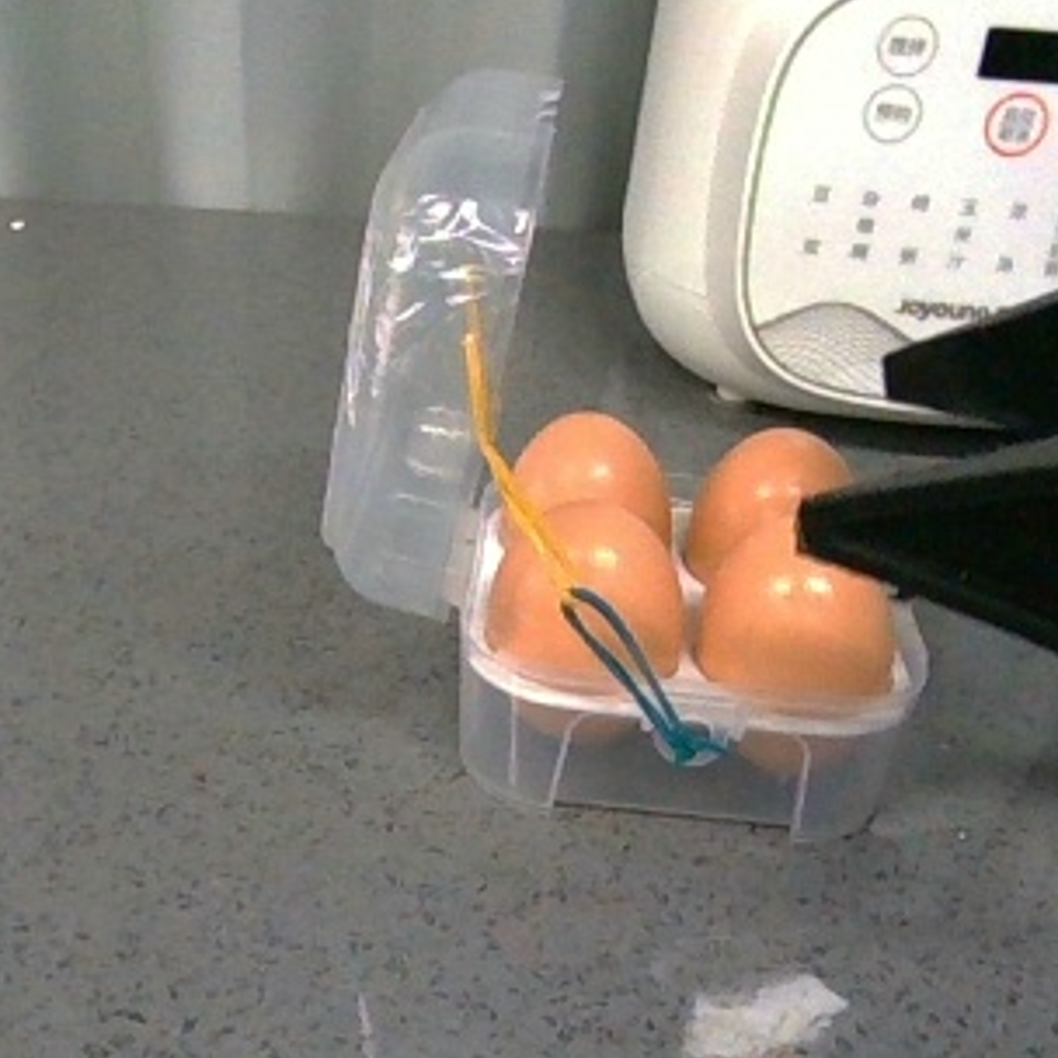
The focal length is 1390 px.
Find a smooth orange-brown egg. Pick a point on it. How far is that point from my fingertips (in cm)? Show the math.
Where the fingertips would meet: pixel (535, 960), depth ≈ 10.2 cm
Smooth orange-brown egg: pixel (781, 464), depth ≈ 32.9 cm
Forward = object depth − fingertip depth = 32.9 − 10.2 = 22.7 cm
Right of the fingertips ≈ 7.8 cm
Down from the fingertips ≈ -6.9 cm
Distance = √(forward² + right² + down²) = √(22.7² + 7.8² + (-6.9)²) = 25.0 cm
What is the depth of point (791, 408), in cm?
50.9
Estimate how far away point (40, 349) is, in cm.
54.5
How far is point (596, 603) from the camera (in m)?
0.276
